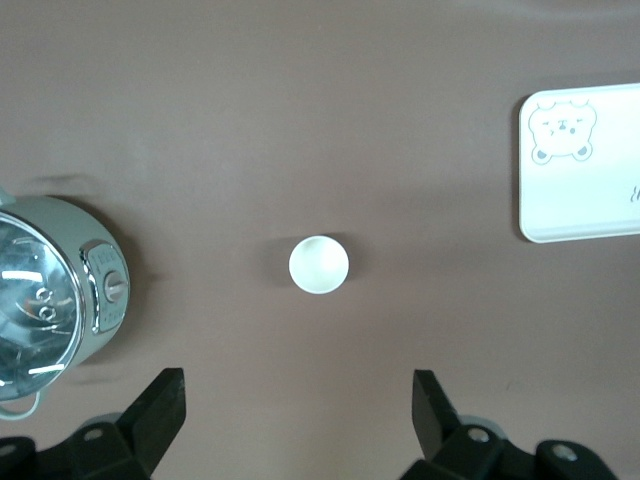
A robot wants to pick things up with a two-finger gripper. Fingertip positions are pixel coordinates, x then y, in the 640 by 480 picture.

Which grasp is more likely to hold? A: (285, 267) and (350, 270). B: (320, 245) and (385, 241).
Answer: A

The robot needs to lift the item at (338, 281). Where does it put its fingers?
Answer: [[286, 262], [350, 256]]

